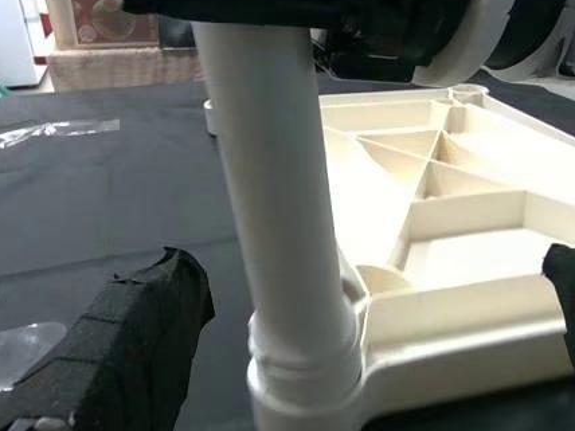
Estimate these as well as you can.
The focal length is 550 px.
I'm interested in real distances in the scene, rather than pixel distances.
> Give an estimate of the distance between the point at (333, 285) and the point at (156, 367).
15.0 centimeters
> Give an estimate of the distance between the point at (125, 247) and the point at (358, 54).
33.8 centimeters
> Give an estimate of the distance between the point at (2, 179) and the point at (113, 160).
11.1 centimeters
